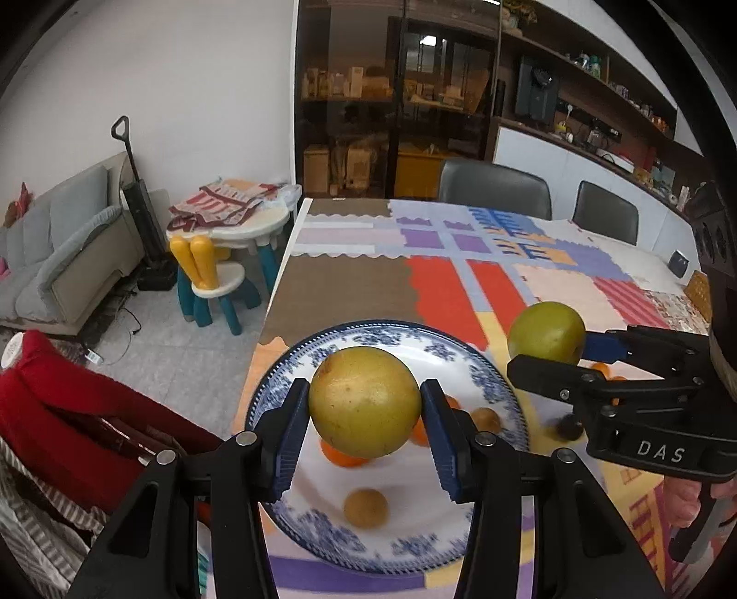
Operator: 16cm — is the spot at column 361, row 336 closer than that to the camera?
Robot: no
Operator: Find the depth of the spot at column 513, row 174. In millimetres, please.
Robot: roughly 626mm
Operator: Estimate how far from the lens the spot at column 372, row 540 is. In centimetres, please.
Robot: roughly 13.1cm
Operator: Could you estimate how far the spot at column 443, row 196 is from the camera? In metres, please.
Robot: roughly 0.632m
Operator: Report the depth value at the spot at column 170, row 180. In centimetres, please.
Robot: roughly 127.4cm
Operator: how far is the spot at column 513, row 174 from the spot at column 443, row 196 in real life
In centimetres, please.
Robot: roughly 23.1cm
